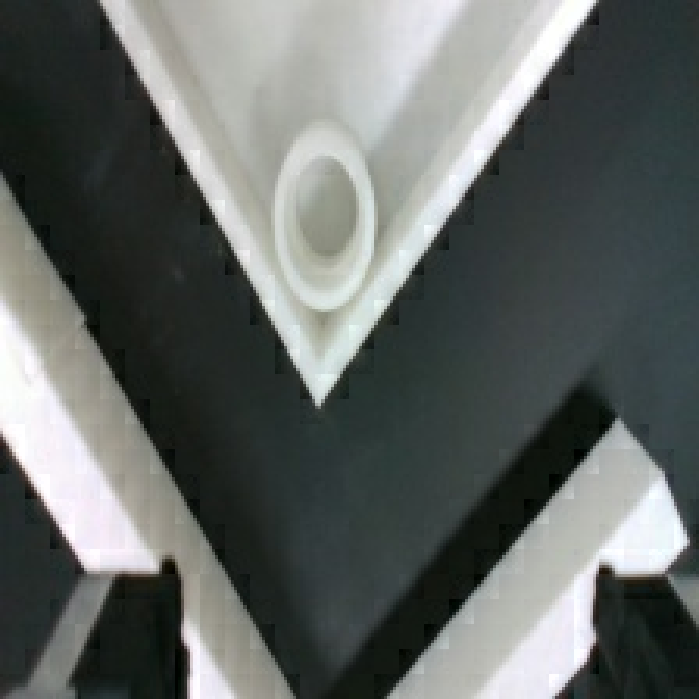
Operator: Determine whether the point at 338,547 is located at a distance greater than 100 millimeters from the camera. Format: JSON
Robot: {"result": true}
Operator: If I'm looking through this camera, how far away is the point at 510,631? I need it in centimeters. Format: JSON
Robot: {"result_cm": 18.7}
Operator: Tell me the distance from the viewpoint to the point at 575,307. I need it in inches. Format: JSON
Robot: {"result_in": 7.6}
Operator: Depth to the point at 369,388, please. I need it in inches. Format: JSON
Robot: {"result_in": 7.7}
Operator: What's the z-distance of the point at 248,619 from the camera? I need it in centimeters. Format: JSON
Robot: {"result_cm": 21.0}
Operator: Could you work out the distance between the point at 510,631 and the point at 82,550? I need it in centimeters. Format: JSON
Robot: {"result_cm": 15.8}
